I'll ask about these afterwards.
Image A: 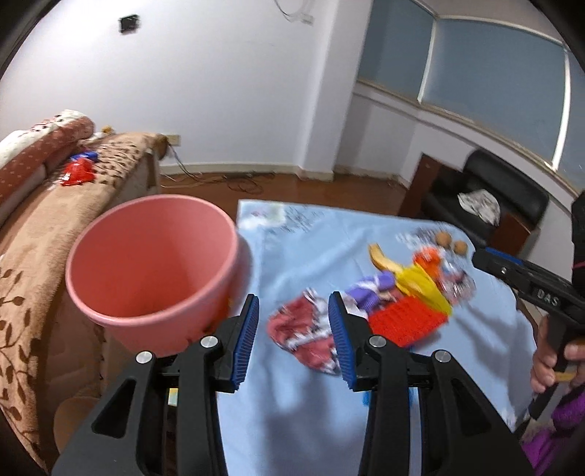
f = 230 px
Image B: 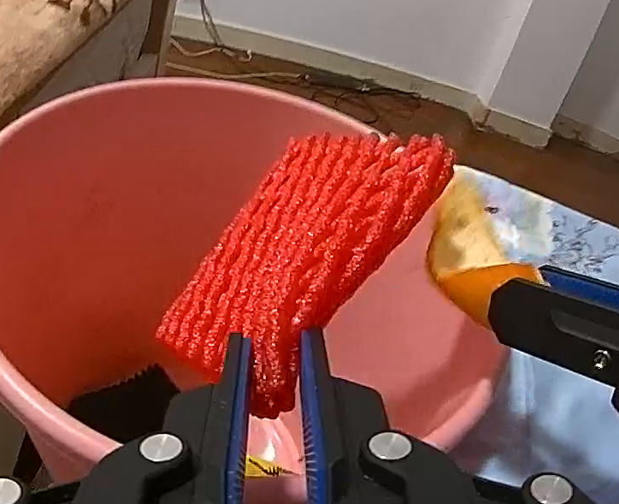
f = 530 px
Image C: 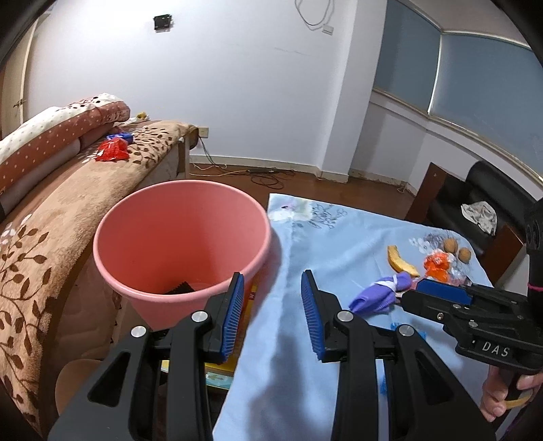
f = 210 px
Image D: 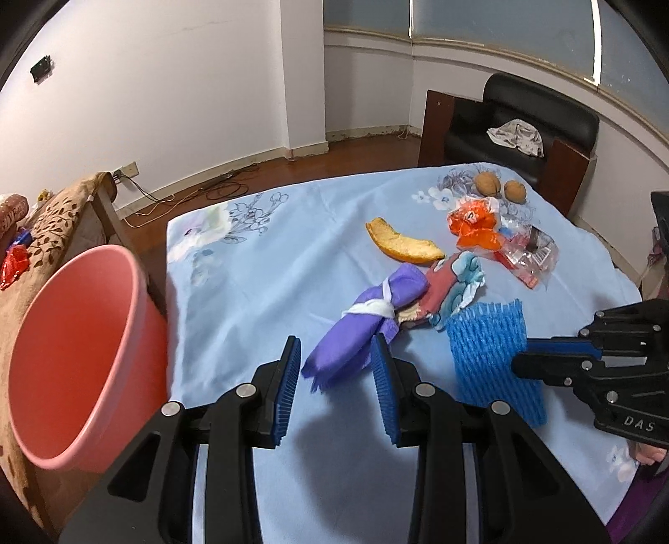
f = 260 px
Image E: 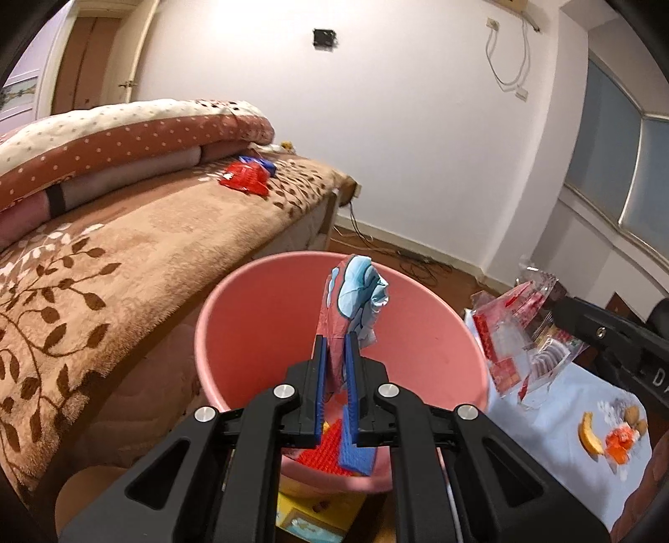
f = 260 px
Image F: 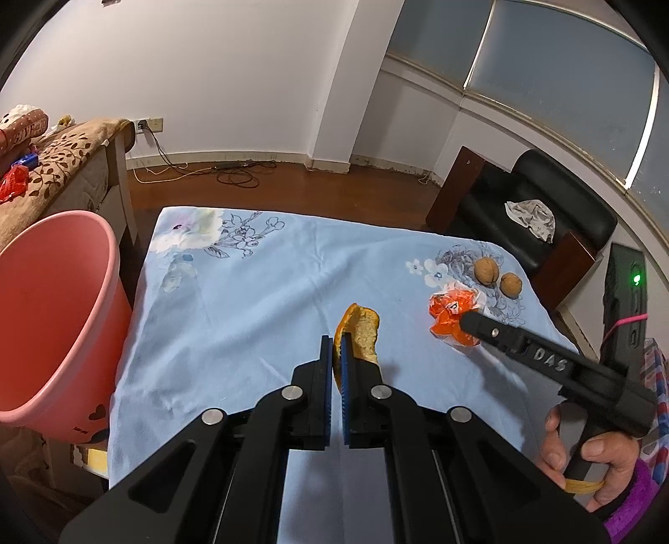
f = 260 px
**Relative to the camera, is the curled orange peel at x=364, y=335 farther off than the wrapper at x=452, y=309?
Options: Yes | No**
No

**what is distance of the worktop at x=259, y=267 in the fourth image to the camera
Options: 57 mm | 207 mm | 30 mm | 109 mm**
207 mm

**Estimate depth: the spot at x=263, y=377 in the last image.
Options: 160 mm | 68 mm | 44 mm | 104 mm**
160 mm

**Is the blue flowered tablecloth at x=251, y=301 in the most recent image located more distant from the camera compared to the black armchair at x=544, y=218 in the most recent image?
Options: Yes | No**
No

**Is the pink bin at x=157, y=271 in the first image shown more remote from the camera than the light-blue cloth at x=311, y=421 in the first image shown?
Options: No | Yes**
Yes

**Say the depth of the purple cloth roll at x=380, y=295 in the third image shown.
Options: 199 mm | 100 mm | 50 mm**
199 mm

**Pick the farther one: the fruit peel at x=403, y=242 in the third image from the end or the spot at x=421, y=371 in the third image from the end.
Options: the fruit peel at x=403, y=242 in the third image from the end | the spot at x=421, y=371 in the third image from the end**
the fruit peel at x=403, y=242 in the third image from the end

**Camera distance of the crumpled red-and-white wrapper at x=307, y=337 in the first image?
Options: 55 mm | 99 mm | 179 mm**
179 mm

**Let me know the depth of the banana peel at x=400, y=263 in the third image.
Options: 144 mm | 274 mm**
274 mm

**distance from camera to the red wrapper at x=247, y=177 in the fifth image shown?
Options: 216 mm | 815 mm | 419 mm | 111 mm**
419 mm

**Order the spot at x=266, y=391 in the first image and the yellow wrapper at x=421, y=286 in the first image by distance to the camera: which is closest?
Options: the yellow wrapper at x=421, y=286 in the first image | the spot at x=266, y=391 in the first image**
the spot at x=266, y=391 in the first image

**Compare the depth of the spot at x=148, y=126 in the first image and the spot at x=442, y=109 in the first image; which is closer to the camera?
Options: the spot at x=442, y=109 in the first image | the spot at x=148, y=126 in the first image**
the spot at x=148, y=126 in the first image

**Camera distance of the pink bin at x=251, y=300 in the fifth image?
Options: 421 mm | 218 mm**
218 mm

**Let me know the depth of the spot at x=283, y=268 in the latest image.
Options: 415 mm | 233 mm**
233 mm

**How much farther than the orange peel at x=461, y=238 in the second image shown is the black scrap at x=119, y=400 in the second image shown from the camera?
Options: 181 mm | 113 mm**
181 mm

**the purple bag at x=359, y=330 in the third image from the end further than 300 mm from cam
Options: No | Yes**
No

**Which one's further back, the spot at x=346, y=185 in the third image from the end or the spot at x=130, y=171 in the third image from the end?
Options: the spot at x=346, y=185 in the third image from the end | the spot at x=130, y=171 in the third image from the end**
the spot at x=130, y=171 in the third image from the end

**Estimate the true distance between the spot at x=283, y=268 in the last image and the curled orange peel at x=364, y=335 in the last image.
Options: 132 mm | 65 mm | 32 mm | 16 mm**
132 mm

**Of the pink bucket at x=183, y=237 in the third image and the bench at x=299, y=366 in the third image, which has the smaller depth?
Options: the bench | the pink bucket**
the bench

